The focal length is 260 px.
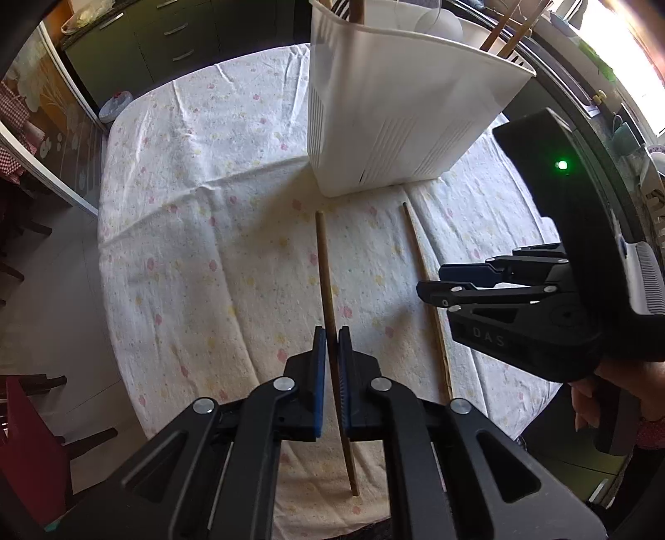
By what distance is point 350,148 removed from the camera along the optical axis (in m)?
0.153

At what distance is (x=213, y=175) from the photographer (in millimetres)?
214

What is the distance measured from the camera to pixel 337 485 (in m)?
0.164

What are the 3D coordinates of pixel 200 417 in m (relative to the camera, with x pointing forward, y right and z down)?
(0.061, -0.039, 0.044)

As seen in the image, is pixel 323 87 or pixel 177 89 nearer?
pixel 323 87

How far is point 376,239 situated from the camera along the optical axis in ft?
0.712

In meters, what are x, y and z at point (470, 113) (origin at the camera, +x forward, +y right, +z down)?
(0.132, 0.097, -0.110)

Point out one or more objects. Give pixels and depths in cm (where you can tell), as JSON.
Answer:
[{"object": "lighter chopstick", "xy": [416, 241], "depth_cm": 21.9}, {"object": "white slotted utensil holder", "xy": [399, 121], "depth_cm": 13.3}, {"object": "darker chopstick", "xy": [324, 266]}, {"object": "flowered tablecloth", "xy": [200, 233], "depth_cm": 20.1}, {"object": "red chair", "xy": [29, 428]}]

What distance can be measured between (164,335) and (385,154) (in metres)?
0.226

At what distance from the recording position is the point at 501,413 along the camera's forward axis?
0.192 m

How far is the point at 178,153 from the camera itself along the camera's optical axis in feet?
0.710

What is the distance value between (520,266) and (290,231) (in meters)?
0.182

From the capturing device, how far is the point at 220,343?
182 mm

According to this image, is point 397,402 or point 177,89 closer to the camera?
point 397,402

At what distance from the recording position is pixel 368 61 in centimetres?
8.3

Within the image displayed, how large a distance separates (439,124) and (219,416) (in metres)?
0.198

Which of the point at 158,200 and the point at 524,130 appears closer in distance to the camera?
the point at 524,130

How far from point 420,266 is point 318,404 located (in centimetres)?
16.9
